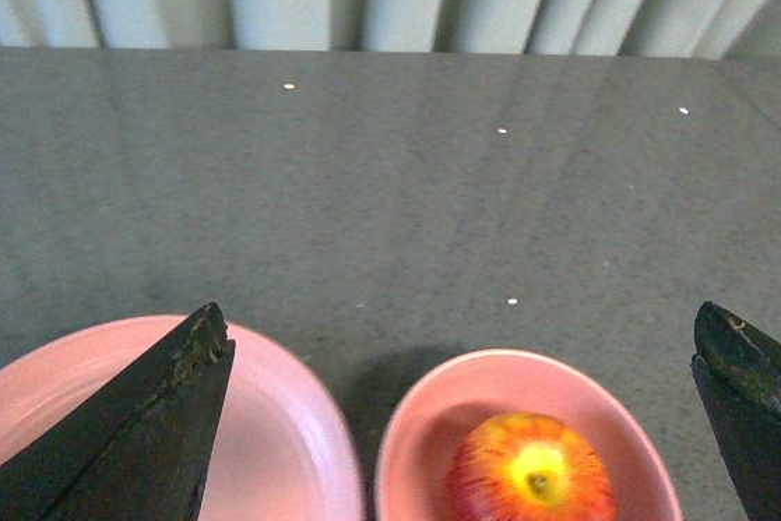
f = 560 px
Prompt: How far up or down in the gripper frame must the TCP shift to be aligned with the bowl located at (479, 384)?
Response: 16.0cm down

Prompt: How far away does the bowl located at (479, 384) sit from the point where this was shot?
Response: 28.8cm

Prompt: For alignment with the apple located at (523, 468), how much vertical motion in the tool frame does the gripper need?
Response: 15.3cm down

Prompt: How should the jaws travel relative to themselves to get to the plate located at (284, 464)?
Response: 6.6cm left, 18.3cm down, 9.3cm forward

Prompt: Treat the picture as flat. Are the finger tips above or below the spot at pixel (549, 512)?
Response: Above

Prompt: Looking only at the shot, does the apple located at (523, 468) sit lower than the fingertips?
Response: Yes

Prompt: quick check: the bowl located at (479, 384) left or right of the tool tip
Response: Right

